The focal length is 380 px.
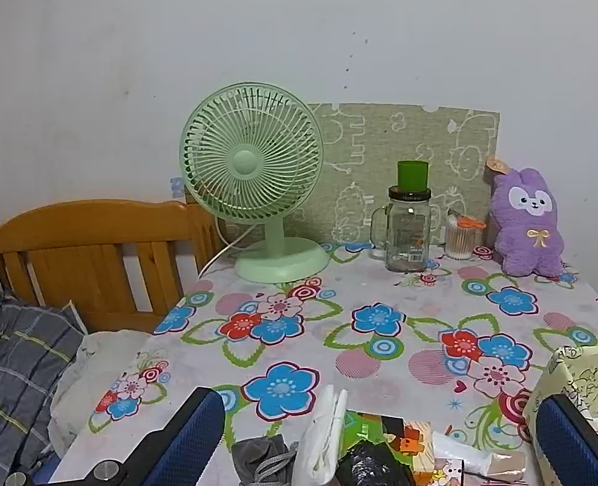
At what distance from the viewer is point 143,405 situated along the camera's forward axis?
0.372m

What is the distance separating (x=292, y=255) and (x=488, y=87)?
0.490 meters

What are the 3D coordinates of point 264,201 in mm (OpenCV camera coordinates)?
(-51, -60, 548)

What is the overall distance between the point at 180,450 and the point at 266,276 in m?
0.551

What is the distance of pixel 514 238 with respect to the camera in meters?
0.574

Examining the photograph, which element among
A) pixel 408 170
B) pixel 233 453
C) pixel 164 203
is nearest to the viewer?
pixel 233 453

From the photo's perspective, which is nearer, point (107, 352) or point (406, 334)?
point (406, 334)

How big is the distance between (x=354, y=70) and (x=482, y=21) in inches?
10.56

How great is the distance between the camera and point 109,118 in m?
0.767

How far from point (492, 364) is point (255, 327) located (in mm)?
309

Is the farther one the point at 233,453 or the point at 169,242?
the point at 169,242

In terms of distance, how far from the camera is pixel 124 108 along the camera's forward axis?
0.753 metres

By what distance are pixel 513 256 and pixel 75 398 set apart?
2.548 ft

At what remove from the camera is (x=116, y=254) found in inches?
33.91

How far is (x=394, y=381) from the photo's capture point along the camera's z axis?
375 mm

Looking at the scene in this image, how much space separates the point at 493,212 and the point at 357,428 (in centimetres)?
52.8

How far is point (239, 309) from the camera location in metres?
0.550

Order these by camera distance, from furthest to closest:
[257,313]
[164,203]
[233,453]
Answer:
[164,203] → [257,313] → [233,453]

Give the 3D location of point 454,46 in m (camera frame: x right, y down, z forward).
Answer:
(0.268, -0.381, 0.598)

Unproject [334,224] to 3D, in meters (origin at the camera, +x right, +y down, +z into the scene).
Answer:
(0.072, -0.039, 0.767)

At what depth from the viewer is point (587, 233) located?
2.149 feet

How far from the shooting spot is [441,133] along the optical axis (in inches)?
26.15

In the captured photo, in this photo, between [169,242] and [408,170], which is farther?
[169,242]
